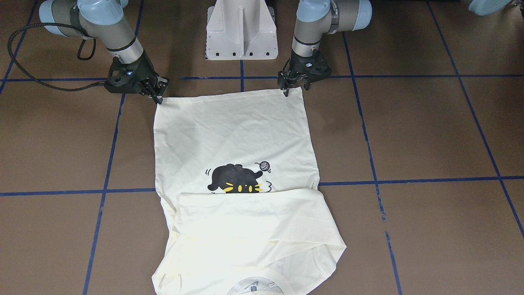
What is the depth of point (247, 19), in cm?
95.5
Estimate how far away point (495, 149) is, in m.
0.925
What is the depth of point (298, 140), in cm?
90.0
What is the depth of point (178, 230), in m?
0.748
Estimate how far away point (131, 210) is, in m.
0.790
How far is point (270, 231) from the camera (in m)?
0.777
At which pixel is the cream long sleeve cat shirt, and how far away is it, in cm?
(246, 212), 79.8 cm
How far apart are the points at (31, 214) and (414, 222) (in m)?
1.071
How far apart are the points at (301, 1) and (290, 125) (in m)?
0.366
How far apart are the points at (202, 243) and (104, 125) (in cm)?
49.0
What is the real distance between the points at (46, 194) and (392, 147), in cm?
104.9
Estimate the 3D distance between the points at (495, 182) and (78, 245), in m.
1.231
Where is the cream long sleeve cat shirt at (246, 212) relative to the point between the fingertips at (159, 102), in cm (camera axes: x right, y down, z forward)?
27.1, 32.2, -7.0
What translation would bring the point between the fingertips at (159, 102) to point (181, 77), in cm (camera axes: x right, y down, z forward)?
3.1, -10.6, 12.0
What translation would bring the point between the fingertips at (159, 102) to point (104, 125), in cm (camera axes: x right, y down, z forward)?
-18.4, 6.9, 2.6
